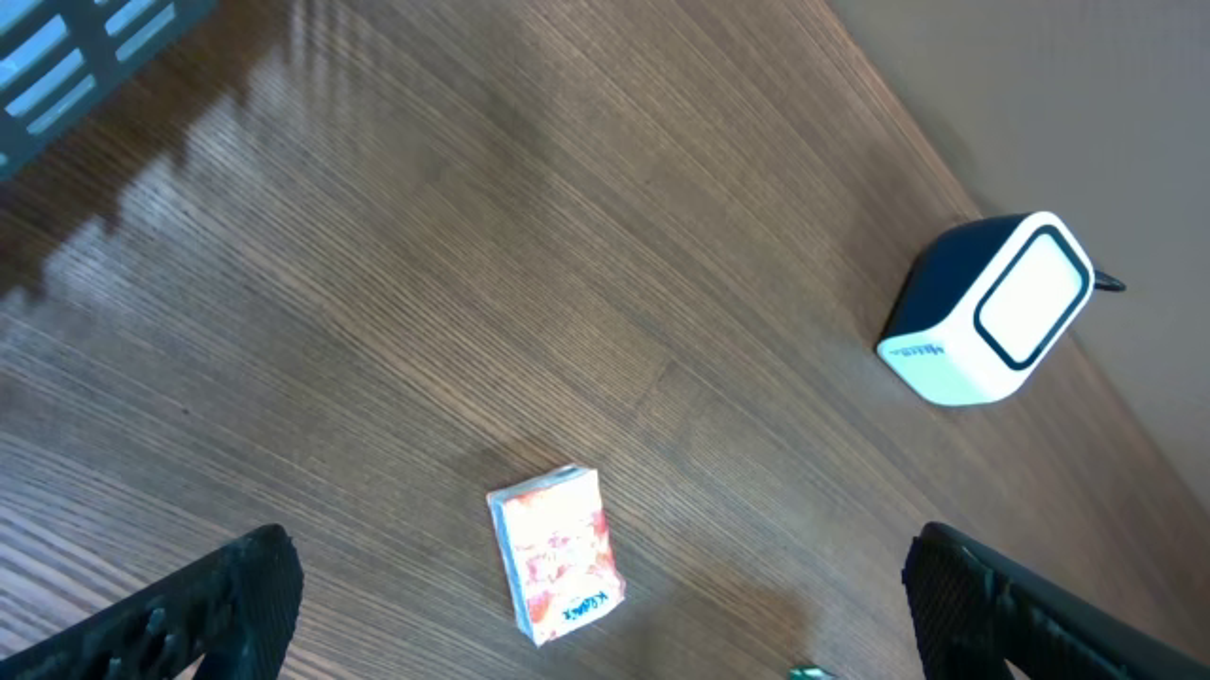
The red packet at pixel <549, 512> width?
(A) 463 millimetres
(B) 51 millimetres
(C) 223 millimetres
(D) 107 millimetres
B
What is the longest measurement of the red packet at pixel <549, 512>?
(A) 35 millimetres
(B) 75 millimetres
B
How far is the red packet at pixel <549, 512> from where the picture was taken?
(A) 629 millimetres
(B) 293 millimetres
(C) 1352 millimetres
B
